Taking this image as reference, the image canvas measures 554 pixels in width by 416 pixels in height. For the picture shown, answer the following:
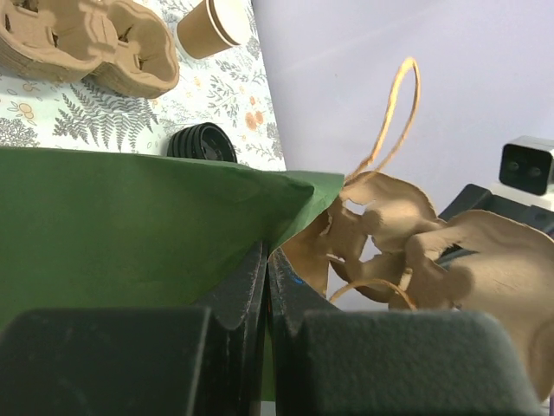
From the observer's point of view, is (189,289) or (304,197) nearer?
(304,197)

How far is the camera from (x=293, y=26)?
0.81 meters

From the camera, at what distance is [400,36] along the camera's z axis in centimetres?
69.5

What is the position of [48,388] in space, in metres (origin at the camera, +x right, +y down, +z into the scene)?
(-0.019, 0.015, 0.029)

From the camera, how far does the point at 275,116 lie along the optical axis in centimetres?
85.4

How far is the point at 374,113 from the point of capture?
0.74 m

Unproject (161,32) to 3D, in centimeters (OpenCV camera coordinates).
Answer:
(-14.2, -23.3, 44.0)

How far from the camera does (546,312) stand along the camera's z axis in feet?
0.52

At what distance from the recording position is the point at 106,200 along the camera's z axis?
16.4cm

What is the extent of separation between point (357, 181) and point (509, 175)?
13.6 cm

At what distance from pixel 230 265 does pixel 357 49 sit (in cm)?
73.3

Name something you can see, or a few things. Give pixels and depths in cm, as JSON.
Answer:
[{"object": "takeout coffee", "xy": [204, 29], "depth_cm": 52.1}, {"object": "desk", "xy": [104, 130], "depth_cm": 42.7}, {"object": "bag", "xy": [131, 216], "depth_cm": 16.1}]

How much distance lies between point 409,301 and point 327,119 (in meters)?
0.65

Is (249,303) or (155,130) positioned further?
(155,130)

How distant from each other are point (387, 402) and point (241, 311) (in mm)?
52

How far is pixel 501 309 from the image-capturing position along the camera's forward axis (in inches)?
6.48

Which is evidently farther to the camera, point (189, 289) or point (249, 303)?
point (189, 289)

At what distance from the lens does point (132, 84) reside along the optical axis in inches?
15.55
